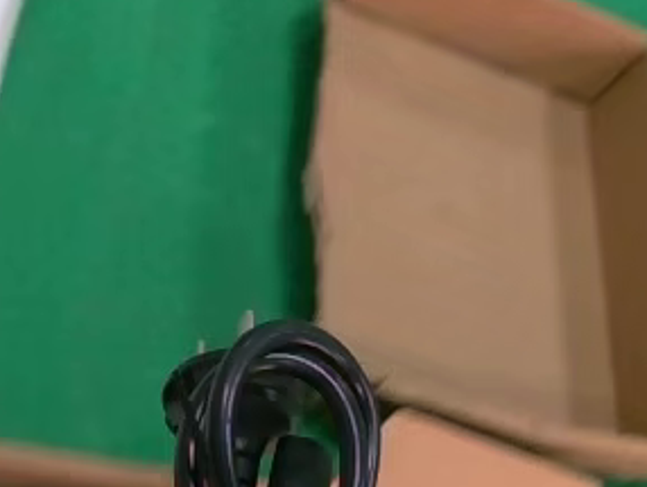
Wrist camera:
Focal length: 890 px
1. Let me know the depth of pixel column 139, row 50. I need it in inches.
Around 17.2 inches
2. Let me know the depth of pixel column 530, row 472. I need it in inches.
Around 15.0 inches
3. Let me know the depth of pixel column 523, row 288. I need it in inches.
Around 19.3 inches
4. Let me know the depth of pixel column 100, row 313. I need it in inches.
Around 14.6 inches
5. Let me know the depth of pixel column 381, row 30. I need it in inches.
Around 20.4 inches
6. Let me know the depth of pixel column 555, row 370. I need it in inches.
Around 18.7 inches
